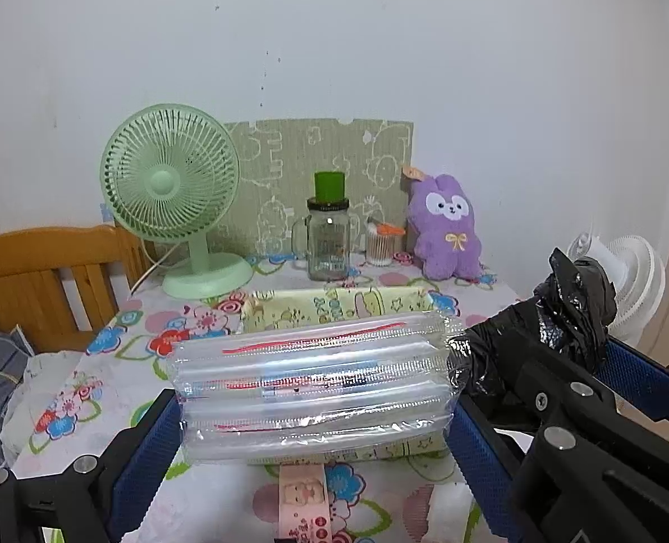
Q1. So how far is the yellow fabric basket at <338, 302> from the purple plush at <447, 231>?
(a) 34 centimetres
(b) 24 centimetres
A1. a

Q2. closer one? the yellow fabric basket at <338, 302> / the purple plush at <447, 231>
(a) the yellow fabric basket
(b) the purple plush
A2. a

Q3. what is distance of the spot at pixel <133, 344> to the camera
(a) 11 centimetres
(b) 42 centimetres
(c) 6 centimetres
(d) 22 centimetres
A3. b

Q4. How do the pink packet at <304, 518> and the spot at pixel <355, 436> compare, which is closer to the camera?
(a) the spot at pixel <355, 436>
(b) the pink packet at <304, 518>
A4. a

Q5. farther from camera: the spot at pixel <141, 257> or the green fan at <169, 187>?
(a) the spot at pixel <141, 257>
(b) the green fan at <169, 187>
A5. a

